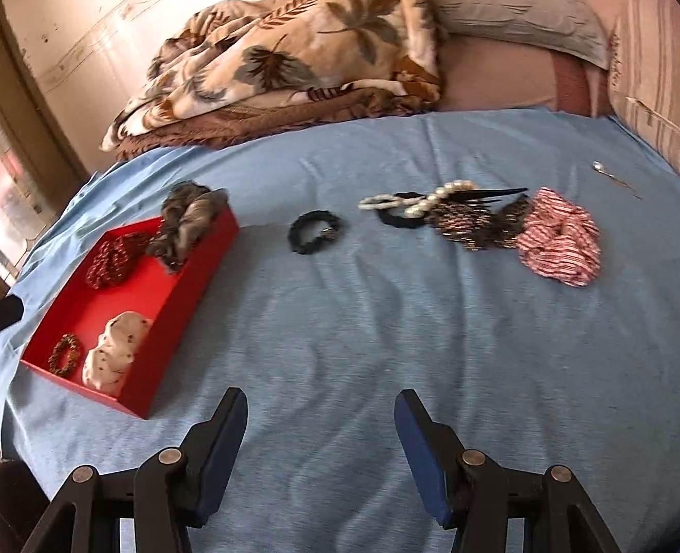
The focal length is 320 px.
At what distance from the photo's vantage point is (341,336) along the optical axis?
21.7 cm

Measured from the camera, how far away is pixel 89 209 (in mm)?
585

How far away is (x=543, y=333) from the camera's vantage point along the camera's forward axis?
0.599 ft

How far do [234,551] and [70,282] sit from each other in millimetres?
390

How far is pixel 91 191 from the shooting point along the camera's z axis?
0.589 meters

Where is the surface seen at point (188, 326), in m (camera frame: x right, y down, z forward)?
(-0.134, 0.042, 0.253)

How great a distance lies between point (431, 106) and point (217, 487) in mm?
621

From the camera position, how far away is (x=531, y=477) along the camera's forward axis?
62mm

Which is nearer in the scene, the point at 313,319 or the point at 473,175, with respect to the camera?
the point at 313,319

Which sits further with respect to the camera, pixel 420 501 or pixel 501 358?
pixel 501 358

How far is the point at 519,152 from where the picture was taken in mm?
349

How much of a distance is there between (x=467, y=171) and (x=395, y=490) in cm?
33.1

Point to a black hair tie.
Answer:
[315, 231]

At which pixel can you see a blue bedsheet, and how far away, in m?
(376, 327), 0.217 m

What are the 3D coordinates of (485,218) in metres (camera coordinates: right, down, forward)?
(0.119, -0.050, 0.237)

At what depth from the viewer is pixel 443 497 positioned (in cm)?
6.0

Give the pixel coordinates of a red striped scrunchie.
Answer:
(561,242)

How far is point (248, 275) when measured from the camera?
28.5 cm

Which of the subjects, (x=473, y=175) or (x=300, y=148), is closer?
(x=473, y=175)

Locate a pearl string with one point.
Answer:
(438, 195)

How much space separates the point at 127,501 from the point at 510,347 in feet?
0.699
